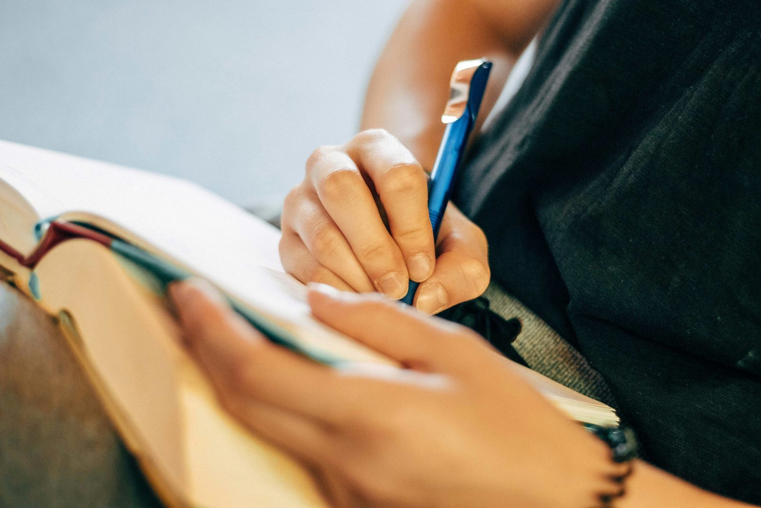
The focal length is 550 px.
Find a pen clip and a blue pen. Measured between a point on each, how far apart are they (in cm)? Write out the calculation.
Pen clip: at (466, 89), depth ≈ 23.4 cm
Blue pen: at (454, 138), depth ≈ 23.7 cm
Difference in the image plane ≈ 2.1 cm
Depth difference = 23.7 - 23.4 = 0.3 cm
Total distance = √(difference in the image plane² + depth difference²) = √(2.1² + 0.3²) = 2.1 cm
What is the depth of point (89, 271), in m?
0.141
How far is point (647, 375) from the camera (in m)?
0.225
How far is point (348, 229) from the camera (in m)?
0.218
